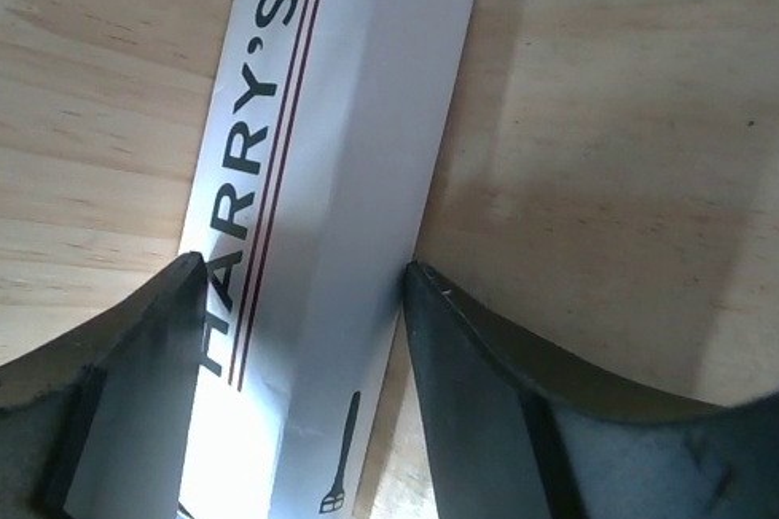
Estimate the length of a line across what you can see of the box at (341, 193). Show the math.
Physical size ~ 6.0 cm
Opposite edges: (199, 162), (422, 212)
Size in the image = sqrt((422 - 199)**2 + (212 - 162)**2) = 229 px
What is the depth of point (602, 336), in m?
0.118
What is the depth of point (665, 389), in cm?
10.9
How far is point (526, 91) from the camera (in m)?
0.138
